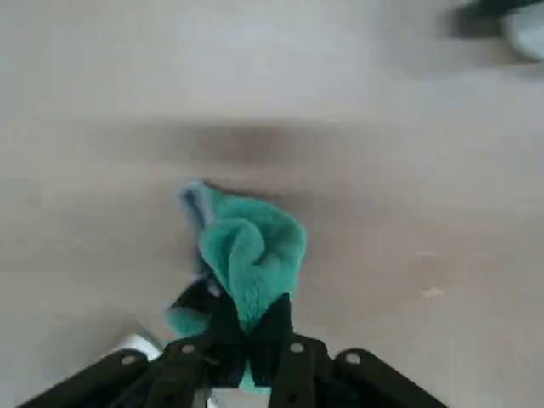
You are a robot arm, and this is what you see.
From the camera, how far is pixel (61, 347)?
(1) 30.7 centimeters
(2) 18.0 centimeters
1

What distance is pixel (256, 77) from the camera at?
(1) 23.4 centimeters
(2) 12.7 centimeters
1

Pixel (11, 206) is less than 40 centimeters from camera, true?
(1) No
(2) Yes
2

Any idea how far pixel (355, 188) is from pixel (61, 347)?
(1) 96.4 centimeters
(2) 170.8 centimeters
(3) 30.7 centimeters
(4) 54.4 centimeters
3

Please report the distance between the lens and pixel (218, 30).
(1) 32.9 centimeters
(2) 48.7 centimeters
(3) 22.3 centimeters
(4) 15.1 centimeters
3

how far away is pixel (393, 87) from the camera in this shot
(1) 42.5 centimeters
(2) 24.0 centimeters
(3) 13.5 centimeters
2

